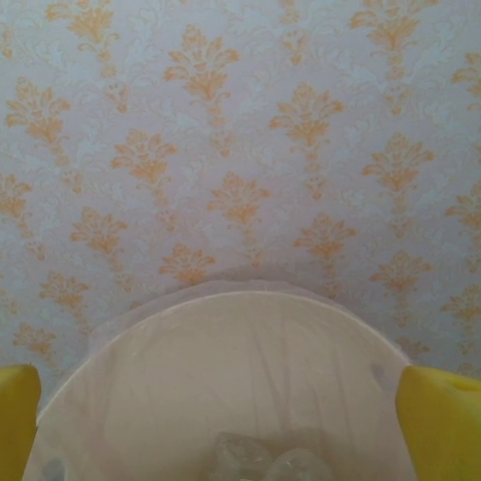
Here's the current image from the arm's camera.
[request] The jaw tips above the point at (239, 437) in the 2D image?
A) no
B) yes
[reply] B
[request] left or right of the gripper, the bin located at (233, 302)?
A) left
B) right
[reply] B
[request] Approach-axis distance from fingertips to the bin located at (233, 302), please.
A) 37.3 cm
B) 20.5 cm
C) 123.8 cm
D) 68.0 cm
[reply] B
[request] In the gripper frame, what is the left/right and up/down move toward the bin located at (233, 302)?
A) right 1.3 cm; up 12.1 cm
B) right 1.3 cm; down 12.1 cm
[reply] B
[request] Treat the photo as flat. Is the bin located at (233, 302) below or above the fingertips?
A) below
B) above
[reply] B
